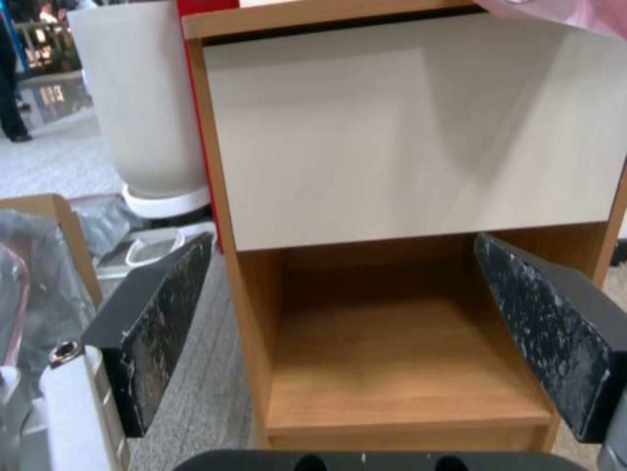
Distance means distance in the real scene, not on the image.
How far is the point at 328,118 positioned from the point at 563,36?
184mm

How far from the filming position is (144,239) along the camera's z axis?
95.7cm

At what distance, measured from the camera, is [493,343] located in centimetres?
48.8

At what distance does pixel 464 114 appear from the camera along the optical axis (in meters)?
0.27

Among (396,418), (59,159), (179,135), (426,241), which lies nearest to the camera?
(396,418)

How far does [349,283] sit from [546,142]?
0.40 m

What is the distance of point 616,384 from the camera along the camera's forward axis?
0.07m

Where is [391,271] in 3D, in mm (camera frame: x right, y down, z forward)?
(158, 55, 642)

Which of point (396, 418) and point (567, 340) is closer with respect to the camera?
point (567, 340)

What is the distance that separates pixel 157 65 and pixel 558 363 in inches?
36.76

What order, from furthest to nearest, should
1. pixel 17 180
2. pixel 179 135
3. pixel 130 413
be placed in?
pixel 17 180 → pixel 179 135 → pixel 130 413

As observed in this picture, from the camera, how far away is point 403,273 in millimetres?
632

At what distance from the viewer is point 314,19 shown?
0.23 metres

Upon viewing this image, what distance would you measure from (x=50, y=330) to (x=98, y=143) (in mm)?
1763

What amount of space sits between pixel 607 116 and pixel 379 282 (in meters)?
0.40

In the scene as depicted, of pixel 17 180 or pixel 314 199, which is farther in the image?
pixel 17 180

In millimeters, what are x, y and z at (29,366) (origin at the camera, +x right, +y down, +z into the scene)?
(-495, 173, 554)

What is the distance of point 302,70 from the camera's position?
25.7 centimetres

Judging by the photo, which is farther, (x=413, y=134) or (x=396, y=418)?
(x=396, y=418)

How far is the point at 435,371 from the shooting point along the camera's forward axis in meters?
0.46

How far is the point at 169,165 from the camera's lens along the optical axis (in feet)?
3.02

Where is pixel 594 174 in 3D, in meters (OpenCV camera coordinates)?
(0.251, -0.040, 0.281)

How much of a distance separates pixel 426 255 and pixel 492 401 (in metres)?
0.27
